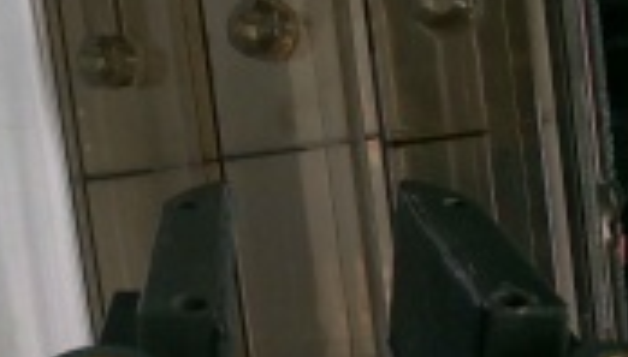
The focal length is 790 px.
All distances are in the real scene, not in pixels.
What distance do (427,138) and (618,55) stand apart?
4.915ft

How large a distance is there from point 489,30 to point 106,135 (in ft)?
0.265

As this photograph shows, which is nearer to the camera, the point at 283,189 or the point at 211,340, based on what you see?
the point at 211,340

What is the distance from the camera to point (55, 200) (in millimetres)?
167

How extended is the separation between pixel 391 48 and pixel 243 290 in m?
0.056

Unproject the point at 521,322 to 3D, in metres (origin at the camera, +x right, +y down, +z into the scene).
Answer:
(0.019, 0.013, 0.074)

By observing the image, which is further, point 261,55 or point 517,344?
point 261,55

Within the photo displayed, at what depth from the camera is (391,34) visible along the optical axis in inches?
5.68

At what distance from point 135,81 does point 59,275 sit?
0.148 ft

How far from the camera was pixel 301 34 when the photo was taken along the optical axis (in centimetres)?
15.0

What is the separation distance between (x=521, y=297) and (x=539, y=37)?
7.2 centimetres

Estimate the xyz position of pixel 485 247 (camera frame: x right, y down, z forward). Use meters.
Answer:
(0.018, 0.007, 0.087)

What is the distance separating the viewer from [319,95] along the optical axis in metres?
0.150

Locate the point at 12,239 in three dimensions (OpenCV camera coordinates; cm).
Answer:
(-6.1, 1.2, 15.3)

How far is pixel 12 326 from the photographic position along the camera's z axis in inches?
5.94

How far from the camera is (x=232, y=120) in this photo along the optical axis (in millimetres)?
156

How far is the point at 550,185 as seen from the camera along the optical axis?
5.46 inches

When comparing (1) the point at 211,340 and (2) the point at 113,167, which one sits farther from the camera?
(2) the point at 113,167

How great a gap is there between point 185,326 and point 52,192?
10.5 cm

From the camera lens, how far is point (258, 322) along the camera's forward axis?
0.522ft

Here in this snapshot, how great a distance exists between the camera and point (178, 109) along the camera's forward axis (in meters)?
0.159
